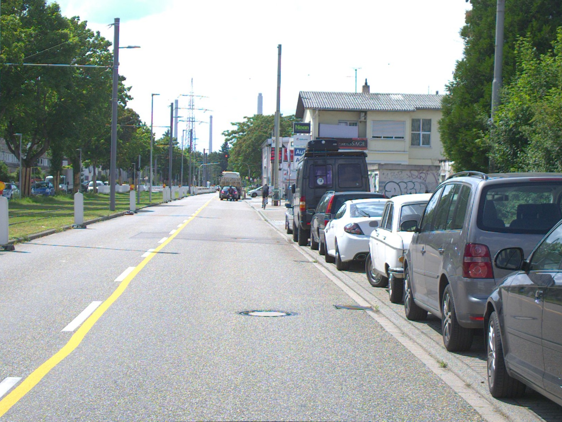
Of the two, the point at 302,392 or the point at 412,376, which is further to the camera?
the point at 412,376

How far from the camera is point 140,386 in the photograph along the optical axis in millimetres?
9364

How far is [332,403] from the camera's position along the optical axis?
8.65 m

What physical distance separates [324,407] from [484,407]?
1156 millimetres

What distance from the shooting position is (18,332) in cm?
1251

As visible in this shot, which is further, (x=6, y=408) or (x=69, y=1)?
(x=69, y=1)

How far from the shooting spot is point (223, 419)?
26.4 ft

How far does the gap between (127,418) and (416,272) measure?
6.51 m

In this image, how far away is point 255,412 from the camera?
27.1 feet

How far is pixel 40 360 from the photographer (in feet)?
34.9

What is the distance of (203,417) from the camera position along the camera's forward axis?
8.08m

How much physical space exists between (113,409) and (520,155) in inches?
1153

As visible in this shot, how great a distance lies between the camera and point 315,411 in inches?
330

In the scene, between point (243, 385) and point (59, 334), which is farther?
point (59, 334)

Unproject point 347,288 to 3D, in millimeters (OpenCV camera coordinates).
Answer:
(1022, 1194, 18631)

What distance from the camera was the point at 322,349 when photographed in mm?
11675

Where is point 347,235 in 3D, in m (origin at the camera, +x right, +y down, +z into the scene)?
(1.22, 0.44, 22.12)

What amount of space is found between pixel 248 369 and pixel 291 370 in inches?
14.5

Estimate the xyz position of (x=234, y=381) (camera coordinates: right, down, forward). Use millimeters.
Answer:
(-374, 1352, 9646)

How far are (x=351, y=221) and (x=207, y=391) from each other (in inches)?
526

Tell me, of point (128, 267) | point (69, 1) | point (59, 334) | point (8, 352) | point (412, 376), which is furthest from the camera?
point (69, 1)

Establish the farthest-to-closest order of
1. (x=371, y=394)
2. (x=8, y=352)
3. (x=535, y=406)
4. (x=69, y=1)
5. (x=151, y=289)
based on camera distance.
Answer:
(x=69, y=1), (x=151, y=289), (x=8, y=352), (x=371, y=394), (x=535, y=406)

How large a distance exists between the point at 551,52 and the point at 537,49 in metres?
0.49
